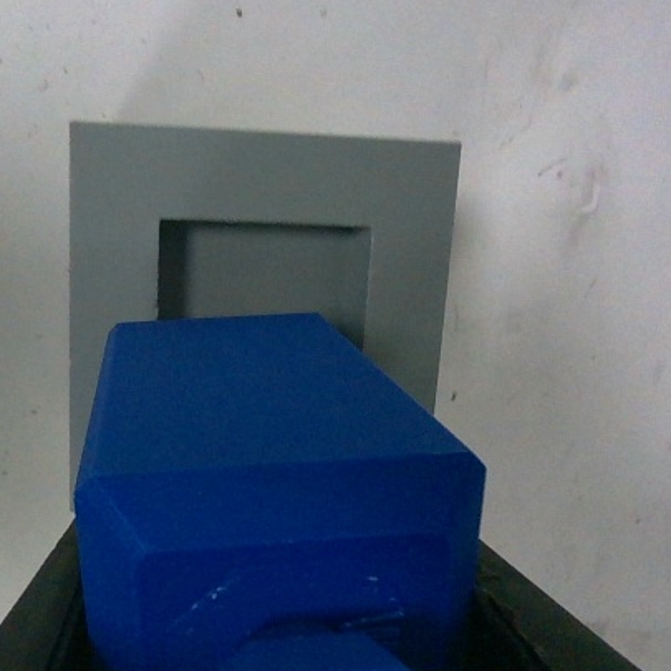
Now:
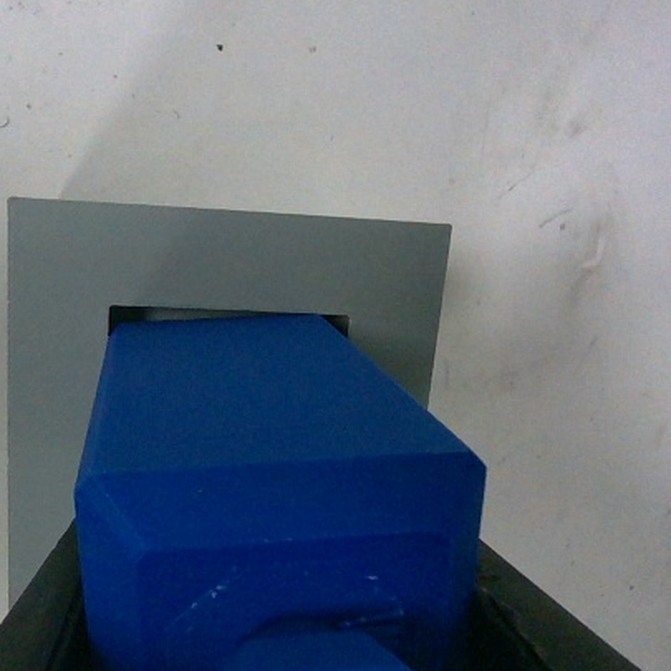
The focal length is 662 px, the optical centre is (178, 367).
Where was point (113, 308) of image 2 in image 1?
[163, 222]
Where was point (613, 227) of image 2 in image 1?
[607, 175]
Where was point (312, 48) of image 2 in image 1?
[323, 13]
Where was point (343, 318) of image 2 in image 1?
[366, 232]
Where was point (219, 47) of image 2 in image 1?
[238, 13]
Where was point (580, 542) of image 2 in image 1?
[588, 477]
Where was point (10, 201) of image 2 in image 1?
[70, 128]
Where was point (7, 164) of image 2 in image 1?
[46, 125]
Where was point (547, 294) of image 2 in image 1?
[547, 238]
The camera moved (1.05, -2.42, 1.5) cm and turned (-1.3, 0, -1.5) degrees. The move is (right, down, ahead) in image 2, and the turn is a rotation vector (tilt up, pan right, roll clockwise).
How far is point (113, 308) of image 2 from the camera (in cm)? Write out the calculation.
Same point in image 1: (163, 222)
Lens distortion: small
Without the rotation = (163, 222) rotated by (1.3, 0, 1.5) degrees = (167, 206)
Disparity in y = 206 - 308 = -102 px
Pixels from centre = 206 - 367 = -161 px
Depth = (focal length · move down - pixels from centre · move ahead) / disparity = (662 · (-2.42) - (-161) · 1.5) / (-102) = (-1602.04 - (-241.5)) / (-102) = -1360.54 / (-102) = 13.3 cm
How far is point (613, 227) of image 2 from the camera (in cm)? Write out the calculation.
Same point in image 1: (607, 175)
Lens distortion: small
Without the rotation = (607, 175) rotated by (1.3, 0, 1.5) degrees = (615, 170)
Disparity in y = 170 - 227 = -57 px
Pixels from centre = 170 - 367 = -197 px
Depth = (focal length · move down - pixels from centre · move ahead) / disparity = (662 · (-2.42) - (-197) · 1.5) / (-57) = (-1602.04 - (-295.5)) / (-57) = -1306.54 / (-57) = 22.9 cm
